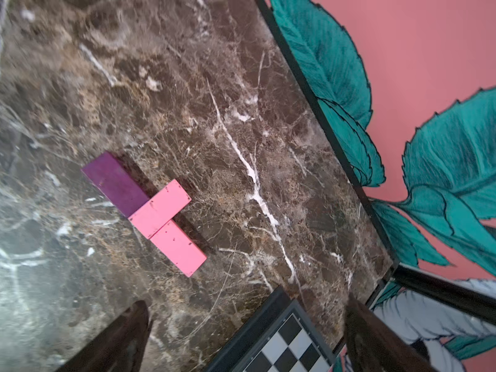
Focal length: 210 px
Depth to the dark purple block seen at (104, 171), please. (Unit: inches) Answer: 8.0
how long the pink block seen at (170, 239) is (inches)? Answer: 2.4
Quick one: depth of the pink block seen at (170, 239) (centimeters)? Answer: 23.1
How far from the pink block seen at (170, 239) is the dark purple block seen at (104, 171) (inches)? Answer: 3.6
